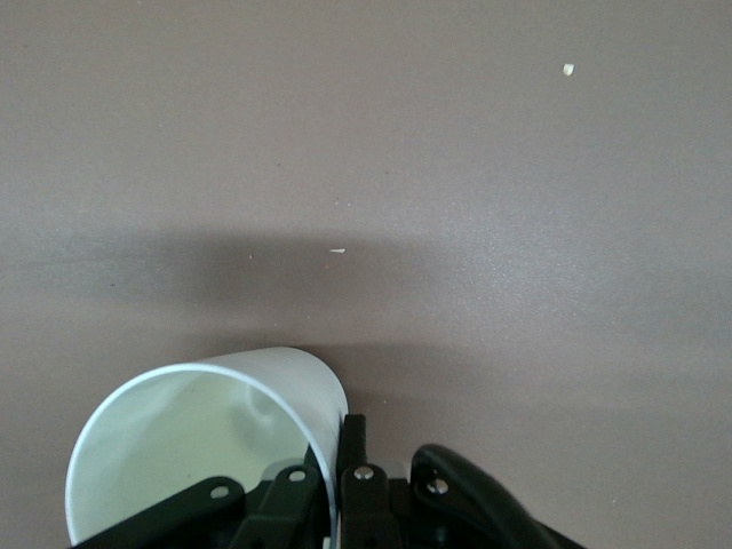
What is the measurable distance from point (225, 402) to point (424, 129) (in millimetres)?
148

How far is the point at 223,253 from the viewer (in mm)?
197

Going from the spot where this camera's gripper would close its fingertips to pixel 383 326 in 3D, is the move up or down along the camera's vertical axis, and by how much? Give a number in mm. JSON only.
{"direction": "up", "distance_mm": 38}

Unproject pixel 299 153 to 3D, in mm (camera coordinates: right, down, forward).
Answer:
(-31, -54, 196)

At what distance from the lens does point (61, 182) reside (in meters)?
0.200

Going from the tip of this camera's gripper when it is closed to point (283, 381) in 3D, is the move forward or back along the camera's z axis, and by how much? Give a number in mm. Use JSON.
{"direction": "back", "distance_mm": 32}

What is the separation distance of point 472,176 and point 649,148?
0.252 feet

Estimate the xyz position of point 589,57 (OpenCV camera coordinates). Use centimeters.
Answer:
(9.6, -9.5, 19.0)

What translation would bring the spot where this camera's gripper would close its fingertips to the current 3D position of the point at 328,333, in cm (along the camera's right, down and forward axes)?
(-0.7, -3.5, 3.2)

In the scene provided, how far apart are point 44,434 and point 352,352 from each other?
0.481 feet

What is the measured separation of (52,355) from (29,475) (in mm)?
56

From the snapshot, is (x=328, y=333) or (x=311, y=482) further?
(x=328, y=333)

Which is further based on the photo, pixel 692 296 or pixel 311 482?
pixel 692 296

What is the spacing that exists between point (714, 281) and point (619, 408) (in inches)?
2.68

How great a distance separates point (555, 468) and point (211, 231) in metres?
0.184

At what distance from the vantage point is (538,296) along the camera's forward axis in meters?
0.192

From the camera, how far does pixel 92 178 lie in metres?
0.199

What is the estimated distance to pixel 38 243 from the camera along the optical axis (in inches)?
7.88

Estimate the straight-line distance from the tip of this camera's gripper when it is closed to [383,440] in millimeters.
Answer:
38

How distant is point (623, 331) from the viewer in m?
0.190

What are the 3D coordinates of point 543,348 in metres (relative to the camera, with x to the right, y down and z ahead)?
(0.076, 0.031, 0.192)

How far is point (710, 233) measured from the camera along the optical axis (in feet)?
0.618

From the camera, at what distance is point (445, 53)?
0.632 feet

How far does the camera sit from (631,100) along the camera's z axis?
189 millimetres

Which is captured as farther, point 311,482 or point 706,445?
point 706,445
